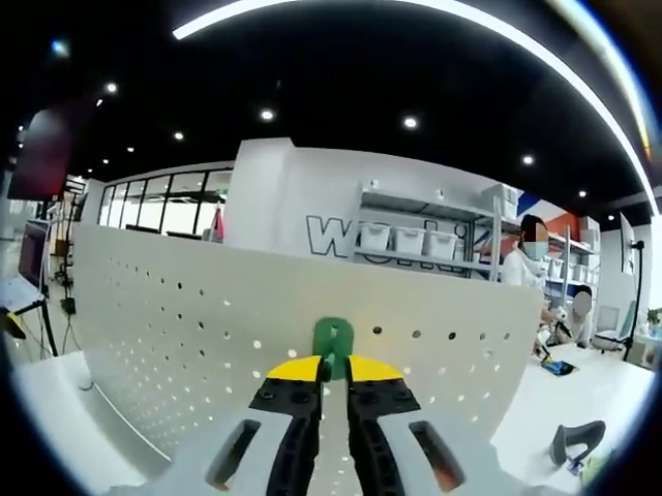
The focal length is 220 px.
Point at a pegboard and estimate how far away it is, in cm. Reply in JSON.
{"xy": [186, 331], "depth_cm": 14.4}
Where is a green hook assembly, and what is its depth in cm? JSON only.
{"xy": [333, 337], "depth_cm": 13.0}
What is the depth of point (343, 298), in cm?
13.1
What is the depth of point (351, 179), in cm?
261.7
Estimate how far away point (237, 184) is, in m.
2.450
